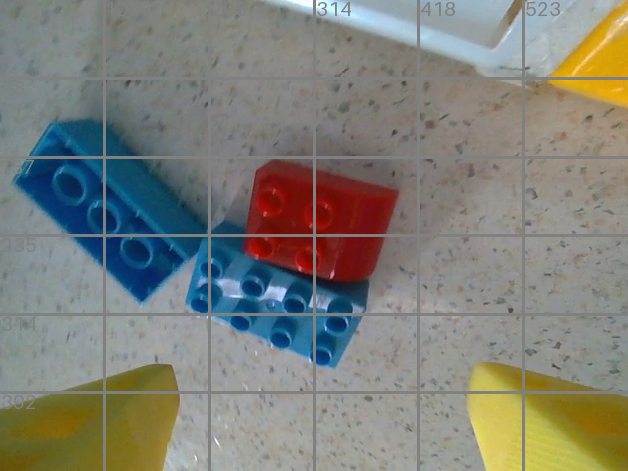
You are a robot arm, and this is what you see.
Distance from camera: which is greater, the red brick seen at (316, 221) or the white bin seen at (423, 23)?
red brick
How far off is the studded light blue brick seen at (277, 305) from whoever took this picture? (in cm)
14.2
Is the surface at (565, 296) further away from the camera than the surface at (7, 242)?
No
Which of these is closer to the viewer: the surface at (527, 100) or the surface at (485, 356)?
surface at (527, 100)
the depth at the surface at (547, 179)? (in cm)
12.7
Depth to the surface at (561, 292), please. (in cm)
14.0
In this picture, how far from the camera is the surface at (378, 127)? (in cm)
13.1
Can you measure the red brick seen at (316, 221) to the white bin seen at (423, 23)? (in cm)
6.1
